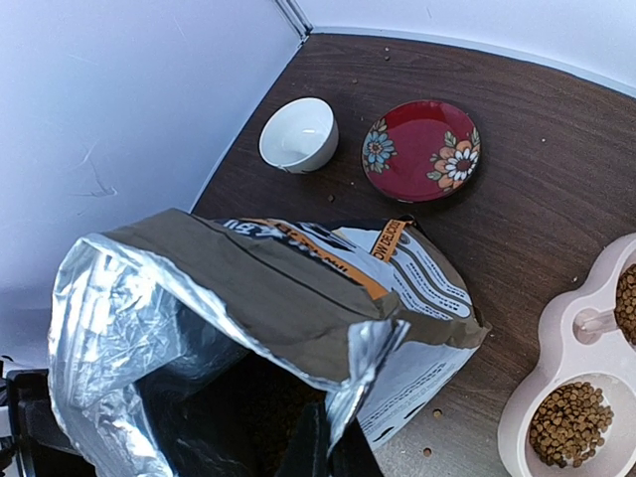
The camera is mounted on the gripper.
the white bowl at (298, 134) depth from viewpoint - 49.3 centimetres
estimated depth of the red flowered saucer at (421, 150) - 41.9 centimetres
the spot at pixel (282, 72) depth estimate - 61.8 centimetres
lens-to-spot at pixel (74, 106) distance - 40.3 centimetres
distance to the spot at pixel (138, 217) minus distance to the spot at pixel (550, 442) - 33.5 centimetres
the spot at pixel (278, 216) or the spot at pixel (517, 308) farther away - the spot at pixel (278, 216)
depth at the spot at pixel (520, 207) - 34.7 centimetres
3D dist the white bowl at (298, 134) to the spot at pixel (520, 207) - 32.7 centimetres
